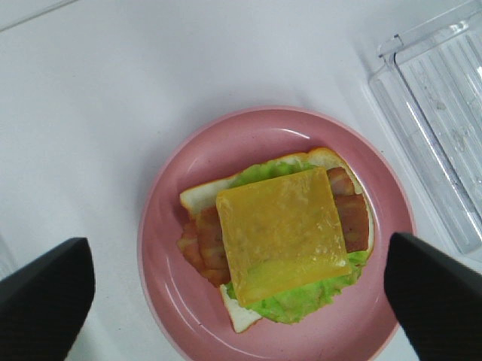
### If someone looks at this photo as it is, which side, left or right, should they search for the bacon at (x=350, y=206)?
right

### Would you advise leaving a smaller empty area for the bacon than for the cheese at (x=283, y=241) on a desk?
yes

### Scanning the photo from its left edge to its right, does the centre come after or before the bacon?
before

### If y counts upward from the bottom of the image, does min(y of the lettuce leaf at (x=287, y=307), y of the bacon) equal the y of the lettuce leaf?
yes

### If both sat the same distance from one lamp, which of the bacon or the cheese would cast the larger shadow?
the cheese

